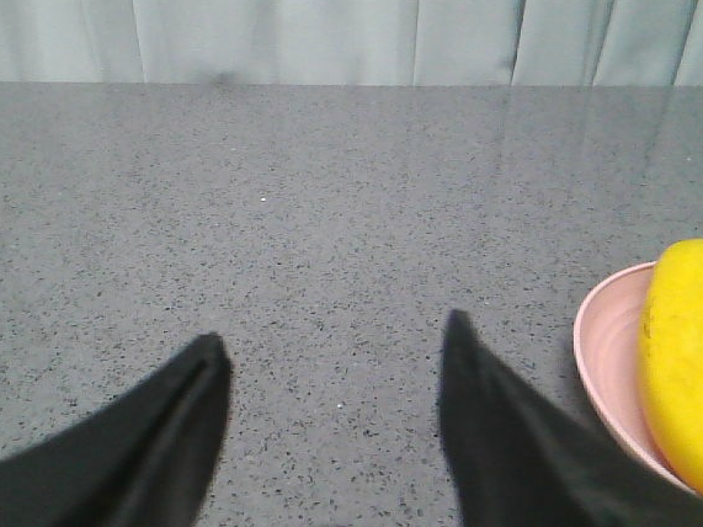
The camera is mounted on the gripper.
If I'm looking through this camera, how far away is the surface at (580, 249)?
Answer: Approximately 16.8 in
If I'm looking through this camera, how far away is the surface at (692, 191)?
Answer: Approximately 19.5 in
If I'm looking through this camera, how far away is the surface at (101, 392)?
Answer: Approximately 12.5 in
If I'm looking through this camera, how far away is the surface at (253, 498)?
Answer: Approximately 10.6 in
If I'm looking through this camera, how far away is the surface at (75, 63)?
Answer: Approximately 27.2 in
